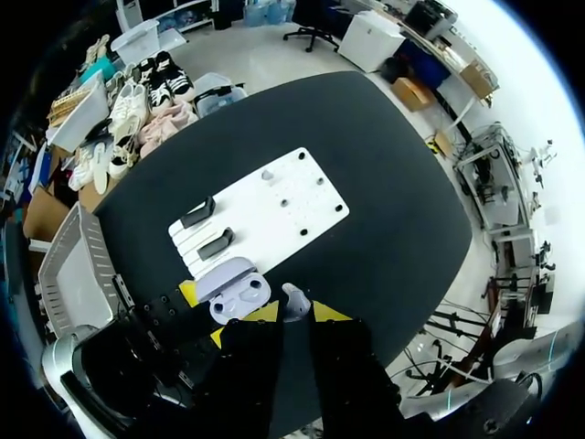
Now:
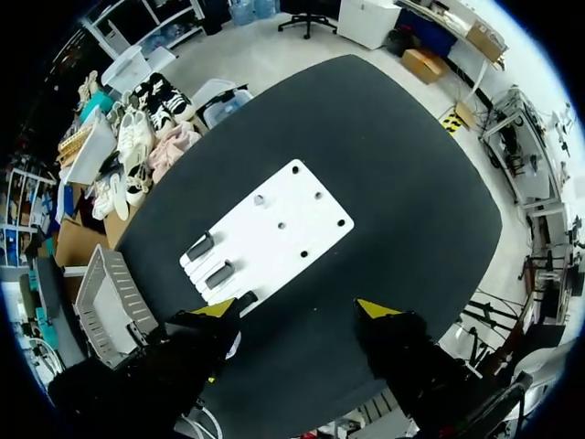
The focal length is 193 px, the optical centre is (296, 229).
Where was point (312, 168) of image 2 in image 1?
[316, 158]
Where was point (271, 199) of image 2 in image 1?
[278, 178]
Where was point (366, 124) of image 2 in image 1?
[364, 131]
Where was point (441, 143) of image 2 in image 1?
[425, 157]
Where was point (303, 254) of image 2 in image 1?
[302, 232]
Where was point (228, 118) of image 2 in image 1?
[242, 101]
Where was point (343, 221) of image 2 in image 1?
[340, 207]
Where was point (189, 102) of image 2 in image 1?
[192, 86]
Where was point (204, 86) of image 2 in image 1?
[202, 77]
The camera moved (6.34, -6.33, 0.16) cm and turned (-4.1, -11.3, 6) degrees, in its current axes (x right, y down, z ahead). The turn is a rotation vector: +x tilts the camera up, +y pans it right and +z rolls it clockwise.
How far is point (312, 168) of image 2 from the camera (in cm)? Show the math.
Same point in image 1: (316, 158)
Lens distortion: small
Corrected for the turn = (316, 158) rotated by (4.1, 11.3, -6) degrees = (348, 135)
Parallax in x = 348 - 312 = 36 px
Pixels from centre = 348 - 296 = 52 px
Depth = (focal length * move right - pixels from centre * move ahead) / parallax = (193 * 6.34 - 52 * 0.16) / 36 = (1223.62 - 8.32) / 36 = 1215.3 / 36 = 33.8 cm
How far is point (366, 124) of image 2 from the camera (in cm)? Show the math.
Same point in image 1: (364, 131)
Lens distortion: too large to triangulate
Depth ~ 34.4 cm
